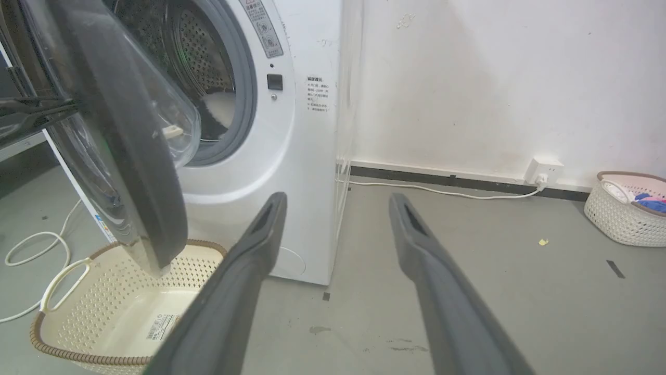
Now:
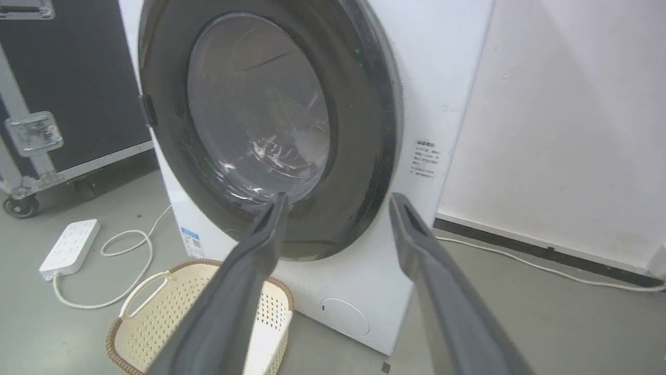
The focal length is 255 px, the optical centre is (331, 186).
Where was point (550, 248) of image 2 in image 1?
[452, 175]
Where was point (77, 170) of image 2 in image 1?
out of view
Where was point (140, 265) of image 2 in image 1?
[56, 266]
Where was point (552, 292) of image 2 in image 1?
[456, 211]
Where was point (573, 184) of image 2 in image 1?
[463, 118]
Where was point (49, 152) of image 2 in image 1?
out of view
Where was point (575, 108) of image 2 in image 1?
[457, 50]
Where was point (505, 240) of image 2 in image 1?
[418, 176]
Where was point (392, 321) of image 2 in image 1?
[322, 253]
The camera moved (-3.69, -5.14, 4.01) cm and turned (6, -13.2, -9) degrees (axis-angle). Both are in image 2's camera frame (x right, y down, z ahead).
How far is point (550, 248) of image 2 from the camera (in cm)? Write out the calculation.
Same point in image 1: (452, 175)
Lens distortion: too large to triangulate
Depth by eye ~ 77.5 cm
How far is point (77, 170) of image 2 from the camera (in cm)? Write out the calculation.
Same point in image 1: out of view, so can't triangulate
Depth by eye ~ 91.1 cm
